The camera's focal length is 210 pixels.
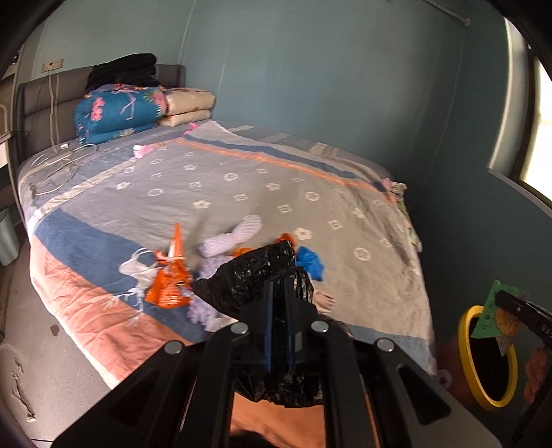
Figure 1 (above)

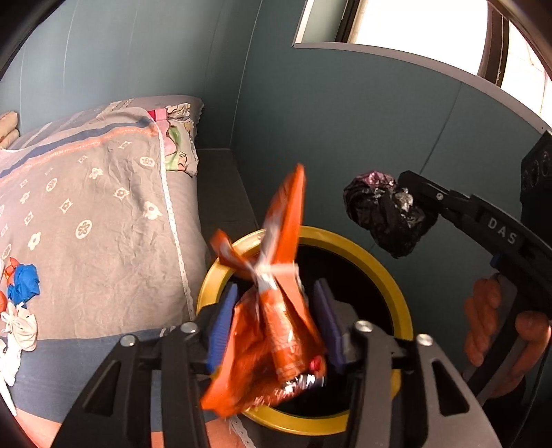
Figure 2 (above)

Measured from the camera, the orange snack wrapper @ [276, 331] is 9.0 cm away.
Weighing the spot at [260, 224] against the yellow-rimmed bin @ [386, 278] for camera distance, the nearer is the yellow-rimmed bin @ [386, 278].
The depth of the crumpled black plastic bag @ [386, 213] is 13.2 cm.
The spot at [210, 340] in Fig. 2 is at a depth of 7.2 cm.
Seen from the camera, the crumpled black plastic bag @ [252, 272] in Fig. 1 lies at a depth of 15.3 cm.
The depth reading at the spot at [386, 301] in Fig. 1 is 38.3 cm.
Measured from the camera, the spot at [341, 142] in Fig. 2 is 46.7 cm away.
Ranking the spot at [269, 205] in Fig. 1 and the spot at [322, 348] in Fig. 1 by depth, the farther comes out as the spot at [269, 205] in Fig. 1.
